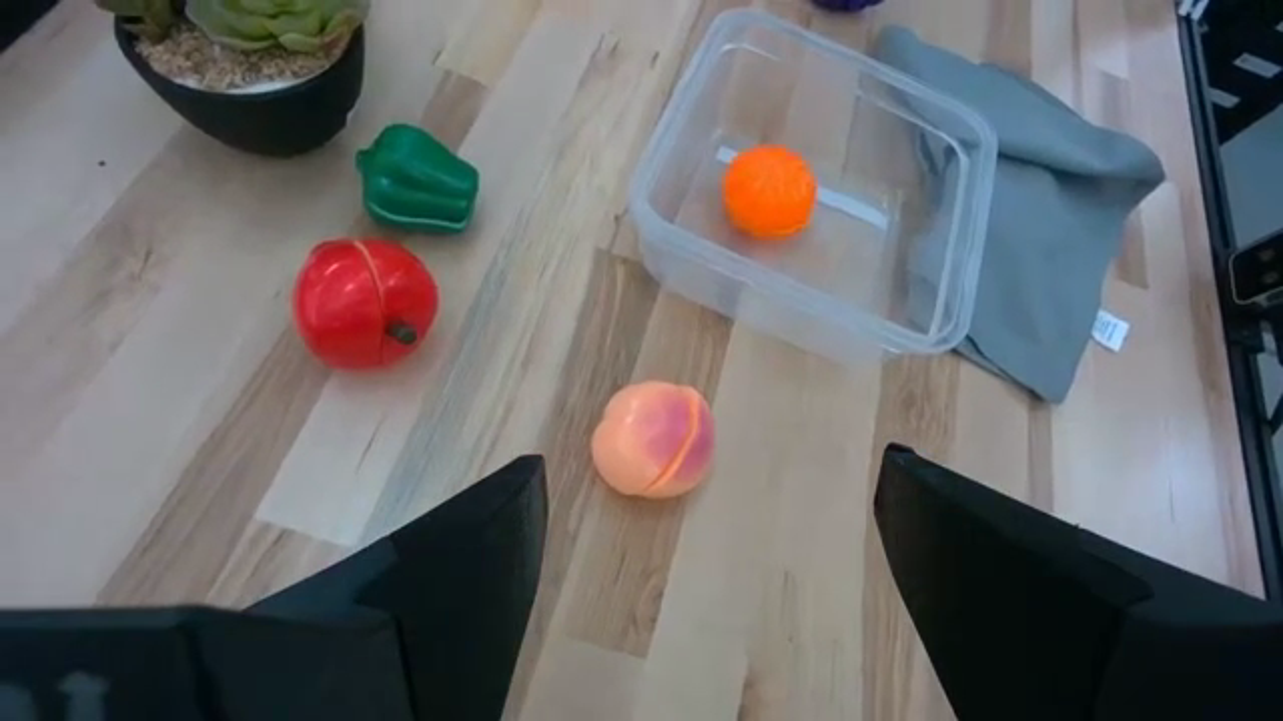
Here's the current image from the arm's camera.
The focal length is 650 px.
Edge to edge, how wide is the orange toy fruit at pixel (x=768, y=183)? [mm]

50 millimetres.

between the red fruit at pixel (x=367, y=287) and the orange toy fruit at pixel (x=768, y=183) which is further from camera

The orange toy fruit.

